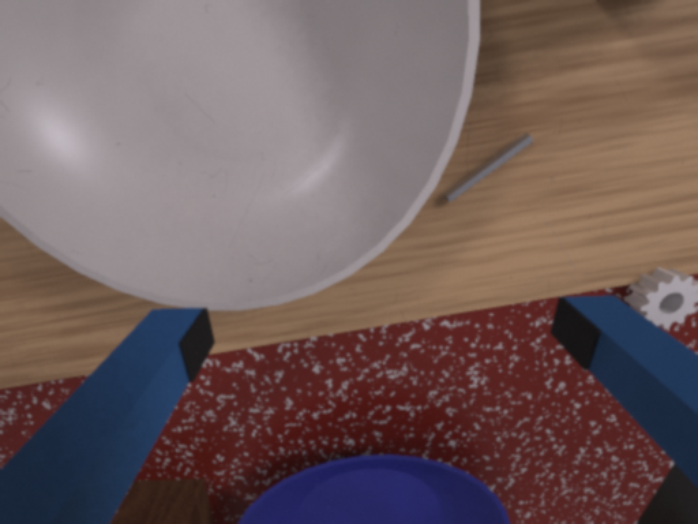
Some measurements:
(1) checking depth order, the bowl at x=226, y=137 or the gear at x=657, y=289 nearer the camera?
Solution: the bowl
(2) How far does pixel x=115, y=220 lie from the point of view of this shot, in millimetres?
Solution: 127mm
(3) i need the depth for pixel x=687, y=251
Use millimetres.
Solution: 167mm
